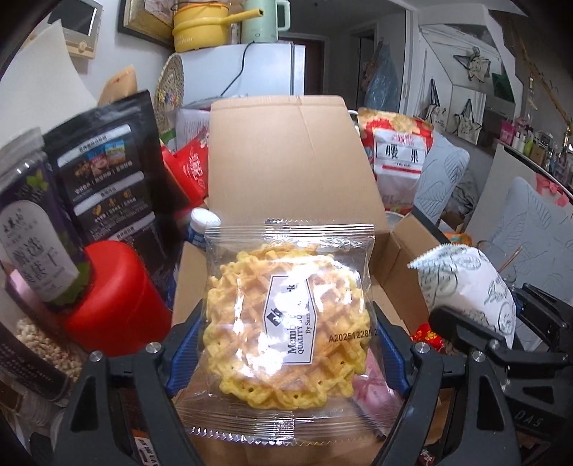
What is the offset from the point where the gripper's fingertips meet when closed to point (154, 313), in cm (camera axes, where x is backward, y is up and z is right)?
(-2.8, -2.7, -11.3)

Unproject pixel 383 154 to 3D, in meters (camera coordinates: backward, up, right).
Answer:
(-0.345, 0.157, 0.175)

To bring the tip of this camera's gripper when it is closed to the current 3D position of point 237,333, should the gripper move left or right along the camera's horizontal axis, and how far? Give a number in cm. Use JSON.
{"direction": "left", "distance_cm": 2.0}

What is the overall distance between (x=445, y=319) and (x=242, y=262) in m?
0.118

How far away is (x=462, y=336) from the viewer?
8.0cm

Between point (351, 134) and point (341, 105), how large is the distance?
7.0cm

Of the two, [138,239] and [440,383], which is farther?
[138,239]

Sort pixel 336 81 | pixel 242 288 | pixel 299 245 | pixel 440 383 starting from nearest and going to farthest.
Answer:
pixel 440 383 → pixel 242 288 → pixel 299 245 → pixel 336 81

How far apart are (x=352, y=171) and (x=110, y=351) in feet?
1.123

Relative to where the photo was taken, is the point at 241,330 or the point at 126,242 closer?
the point at 241,330

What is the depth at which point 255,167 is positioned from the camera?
26.8 cm

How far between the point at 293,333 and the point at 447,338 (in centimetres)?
9.4

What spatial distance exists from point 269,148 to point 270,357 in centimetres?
26.3

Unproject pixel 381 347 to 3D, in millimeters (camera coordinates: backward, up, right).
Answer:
(-82, -46, 42)

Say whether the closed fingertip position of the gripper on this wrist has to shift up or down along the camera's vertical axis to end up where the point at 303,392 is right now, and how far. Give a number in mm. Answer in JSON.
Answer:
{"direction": "down", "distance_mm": 27}

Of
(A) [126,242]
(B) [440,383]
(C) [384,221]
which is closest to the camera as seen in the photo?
(B) [440,383]

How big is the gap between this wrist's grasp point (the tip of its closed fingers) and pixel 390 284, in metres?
0.222

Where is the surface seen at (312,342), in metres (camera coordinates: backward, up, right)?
(-0.084, -0.041, 0.011)

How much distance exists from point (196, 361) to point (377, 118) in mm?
435

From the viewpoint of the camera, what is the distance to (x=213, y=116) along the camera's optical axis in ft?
0.927

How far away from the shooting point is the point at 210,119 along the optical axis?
28.1 centimetres

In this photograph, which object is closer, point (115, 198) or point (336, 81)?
point (115, 198)

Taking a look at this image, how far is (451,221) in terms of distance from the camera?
147.7cm

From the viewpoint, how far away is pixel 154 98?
1.007 feet

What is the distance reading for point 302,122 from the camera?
298 millimetres

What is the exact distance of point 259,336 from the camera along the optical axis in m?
0.085

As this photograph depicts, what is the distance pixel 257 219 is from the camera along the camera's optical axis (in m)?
0.252
